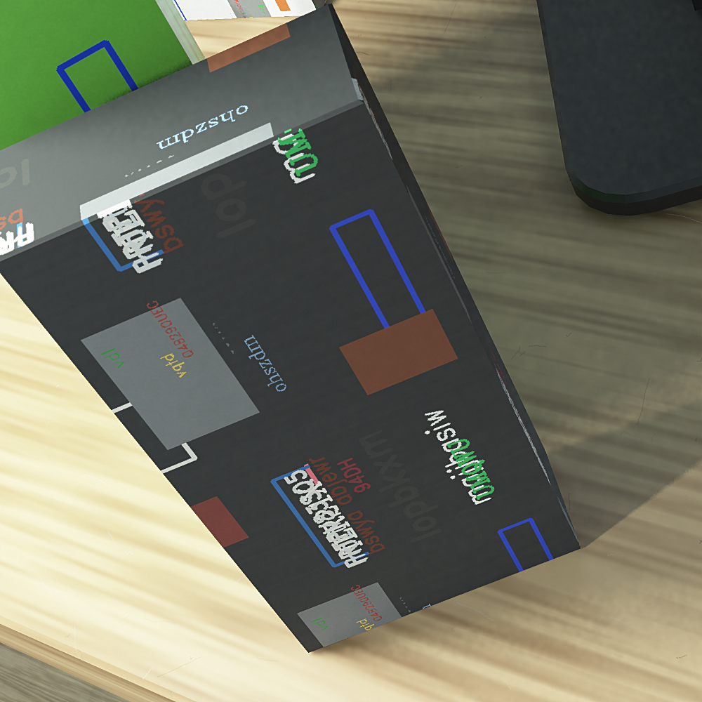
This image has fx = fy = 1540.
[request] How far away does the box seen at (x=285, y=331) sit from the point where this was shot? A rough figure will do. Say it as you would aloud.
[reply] thirty-five centimetres
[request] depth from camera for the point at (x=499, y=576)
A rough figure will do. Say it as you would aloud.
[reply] forty-four centimetres
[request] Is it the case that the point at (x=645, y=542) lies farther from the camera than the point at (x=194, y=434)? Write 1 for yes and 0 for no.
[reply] 1
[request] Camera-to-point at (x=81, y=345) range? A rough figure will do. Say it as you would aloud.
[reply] thirty-four centimetres
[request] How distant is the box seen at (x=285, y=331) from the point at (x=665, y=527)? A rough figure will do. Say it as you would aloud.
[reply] fourteen centimetres
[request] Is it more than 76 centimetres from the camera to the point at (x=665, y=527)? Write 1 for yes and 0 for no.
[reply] 0
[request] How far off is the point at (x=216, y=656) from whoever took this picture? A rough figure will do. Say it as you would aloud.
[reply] forty-six centimetres
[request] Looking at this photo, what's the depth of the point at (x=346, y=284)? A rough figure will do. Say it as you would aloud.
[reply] thirty-four centimetres
